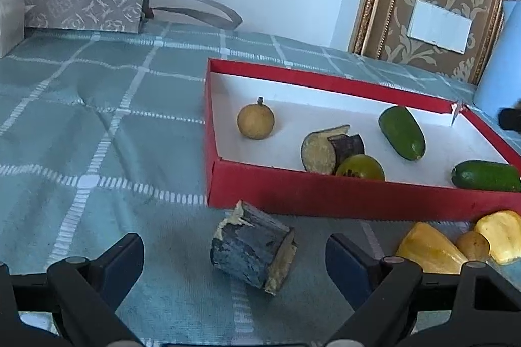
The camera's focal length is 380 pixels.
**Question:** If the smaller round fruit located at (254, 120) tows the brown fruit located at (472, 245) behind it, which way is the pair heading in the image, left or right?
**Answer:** Left

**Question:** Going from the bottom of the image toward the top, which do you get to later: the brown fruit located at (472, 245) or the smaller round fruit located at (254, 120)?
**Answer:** The smaller round fruit

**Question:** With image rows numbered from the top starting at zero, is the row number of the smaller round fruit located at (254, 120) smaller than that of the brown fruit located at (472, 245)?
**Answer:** Yes

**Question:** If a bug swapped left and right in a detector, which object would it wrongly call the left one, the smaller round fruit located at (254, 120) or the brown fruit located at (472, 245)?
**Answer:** The brown fruit

